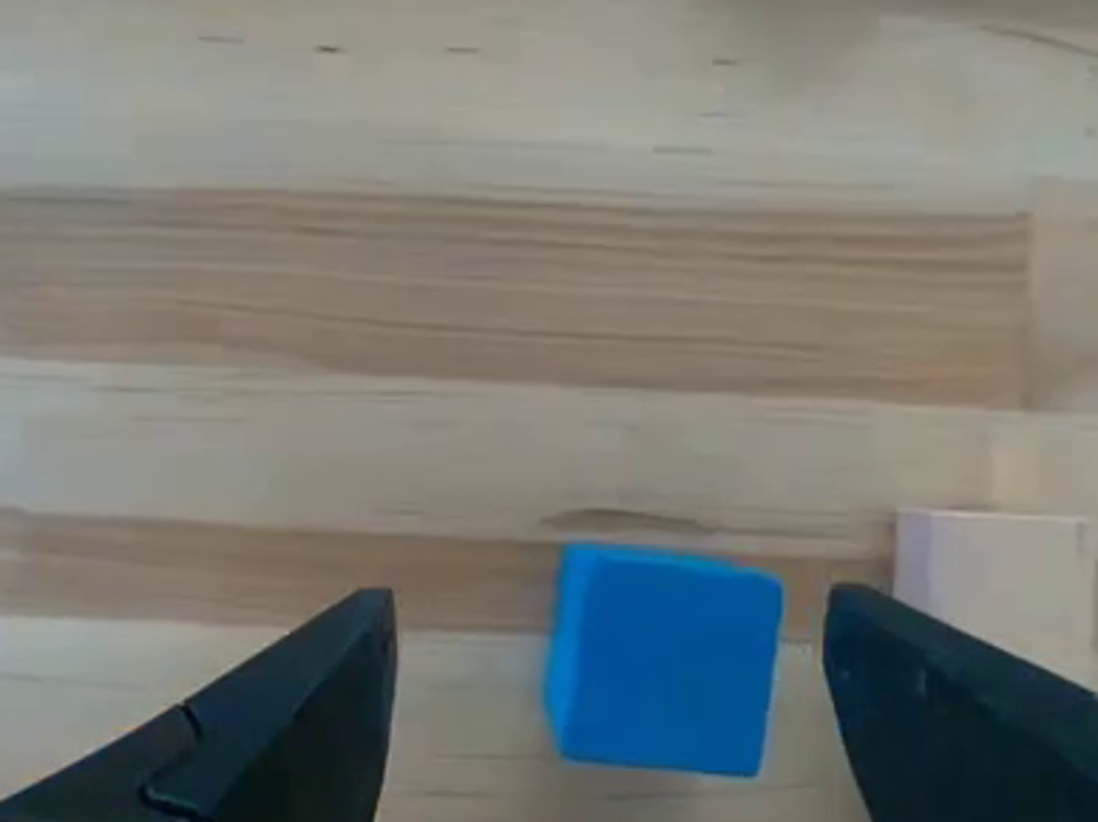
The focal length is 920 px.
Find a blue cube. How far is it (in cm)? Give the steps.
Location: (665, 659)
Endpoints: (649, 769), (676, 552)
Span in pixels = √((676 - 649)² + (769 - 552)²) = 219 px
Actual span ≈ 3.2 cm
Depth = focal length × actual span / span in pixels = 920 × 3.2 / 219 = 13.4 cm
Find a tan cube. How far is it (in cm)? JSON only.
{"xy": [991, 576], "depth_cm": 16.1}
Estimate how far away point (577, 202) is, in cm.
16.7
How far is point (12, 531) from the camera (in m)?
0.159
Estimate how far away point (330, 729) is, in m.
0.081
